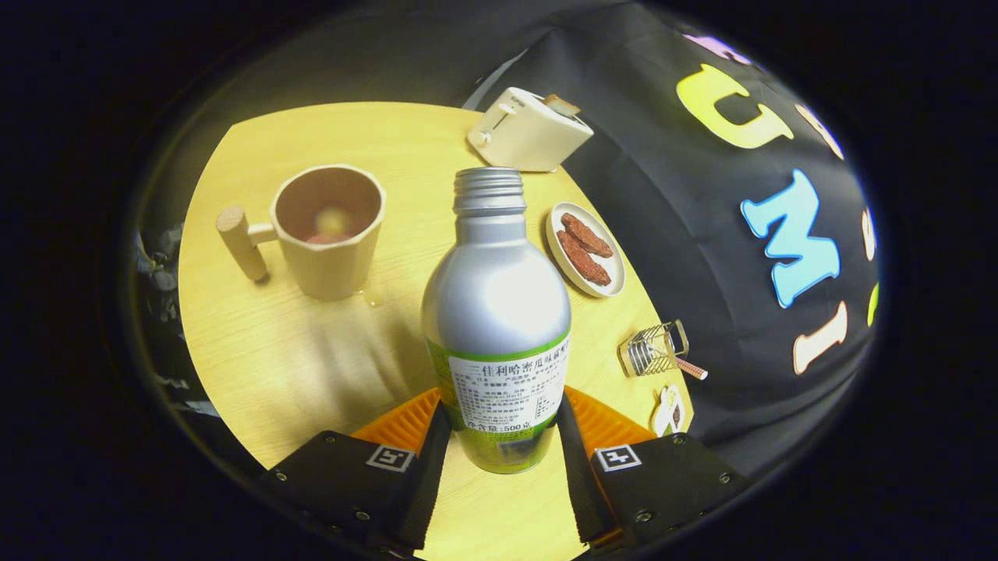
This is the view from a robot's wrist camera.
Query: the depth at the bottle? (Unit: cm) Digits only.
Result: 8.0
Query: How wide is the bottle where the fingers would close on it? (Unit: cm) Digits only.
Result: 5.5
